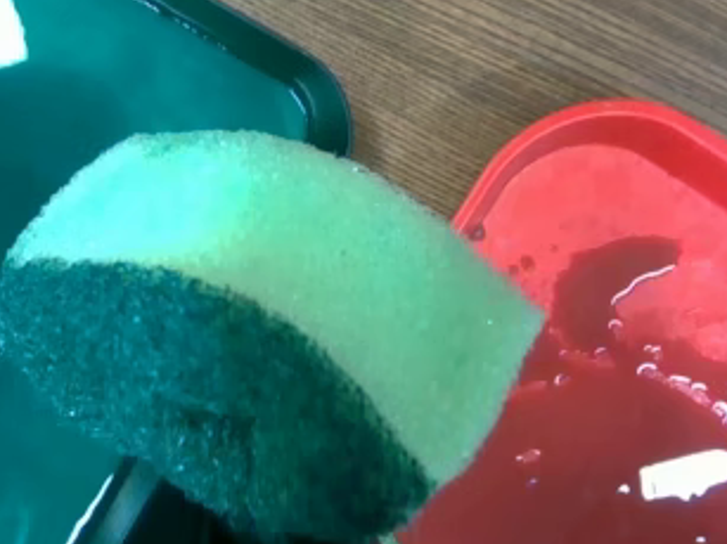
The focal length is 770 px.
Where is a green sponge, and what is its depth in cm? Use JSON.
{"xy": [252, 318], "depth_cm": 6.3}
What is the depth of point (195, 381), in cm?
6.9
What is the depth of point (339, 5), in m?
0.24
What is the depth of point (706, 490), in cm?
26.6
